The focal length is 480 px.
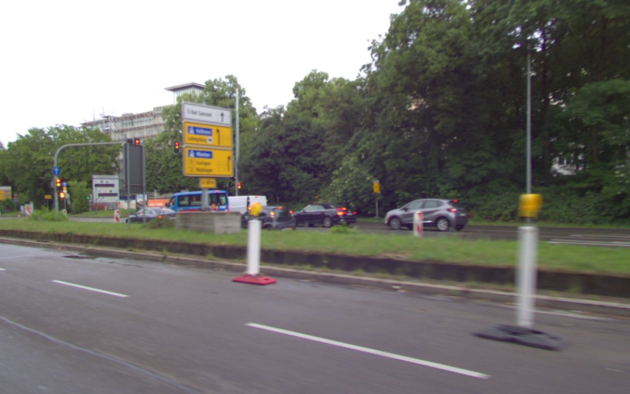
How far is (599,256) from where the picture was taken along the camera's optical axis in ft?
29.8

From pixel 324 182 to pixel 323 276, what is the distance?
32326mm

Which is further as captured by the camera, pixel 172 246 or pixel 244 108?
pixel 244 108

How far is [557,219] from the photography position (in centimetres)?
2668

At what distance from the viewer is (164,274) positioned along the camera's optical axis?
11598mm

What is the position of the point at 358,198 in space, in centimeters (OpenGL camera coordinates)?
(307, -10, -3443)

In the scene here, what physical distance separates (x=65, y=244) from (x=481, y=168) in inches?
958

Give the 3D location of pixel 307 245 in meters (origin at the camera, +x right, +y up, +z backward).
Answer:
(-0.20, -1.19, -12.16)

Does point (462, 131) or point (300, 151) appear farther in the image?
point (300, 151)

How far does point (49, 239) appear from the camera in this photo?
65.2 feet

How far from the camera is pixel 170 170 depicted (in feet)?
210

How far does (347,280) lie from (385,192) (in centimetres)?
2598

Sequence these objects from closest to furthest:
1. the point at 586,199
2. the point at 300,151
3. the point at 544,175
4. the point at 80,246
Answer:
the point at 80,246 → the point at 586,199 → the point at 544,175 → the point at 300,151

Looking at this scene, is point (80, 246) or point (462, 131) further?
point (462, 131)

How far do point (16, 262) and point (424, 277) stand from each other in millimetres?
12827

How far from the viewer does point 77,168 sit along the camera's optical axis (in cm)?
7687

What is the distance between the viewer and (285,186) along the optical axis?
4147cm

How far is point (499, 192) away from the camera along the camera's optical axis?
31.0m

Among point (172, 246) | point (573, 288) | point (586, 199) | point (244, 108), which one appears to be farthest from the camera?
point (244, 108)

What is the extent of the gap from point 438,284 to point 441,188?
22.7m

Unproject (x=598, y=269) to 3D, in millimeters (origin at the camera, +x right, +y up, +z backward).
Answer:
(4420, -1111, -7677)

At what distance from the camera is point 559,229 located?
24.9 m

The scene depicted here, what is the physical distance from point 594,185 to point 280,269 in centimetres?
2255
